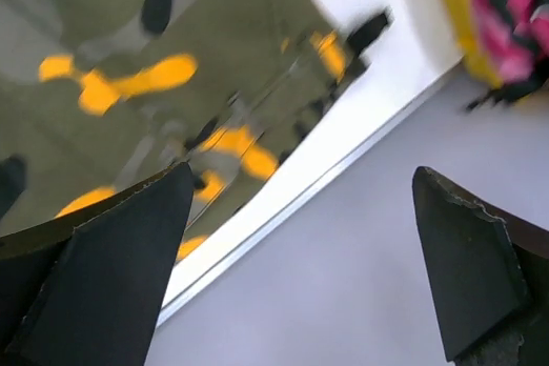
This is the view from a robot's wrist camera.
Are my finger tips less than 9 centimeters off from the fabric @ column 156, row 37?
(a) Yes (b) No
b
